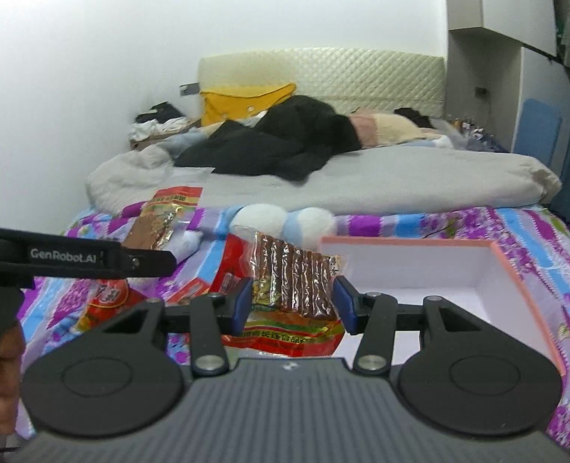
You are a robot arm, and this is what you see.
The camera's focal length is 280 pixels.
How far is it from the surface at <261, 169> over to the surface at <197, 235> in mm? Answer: 325
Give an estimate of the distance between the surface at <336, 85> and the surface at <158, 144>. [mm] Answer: 1262
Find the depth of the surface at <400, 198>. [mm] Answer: 670
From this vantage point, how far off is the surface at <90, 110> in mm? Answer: 1204
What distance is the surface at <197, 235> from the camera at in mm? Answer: 639
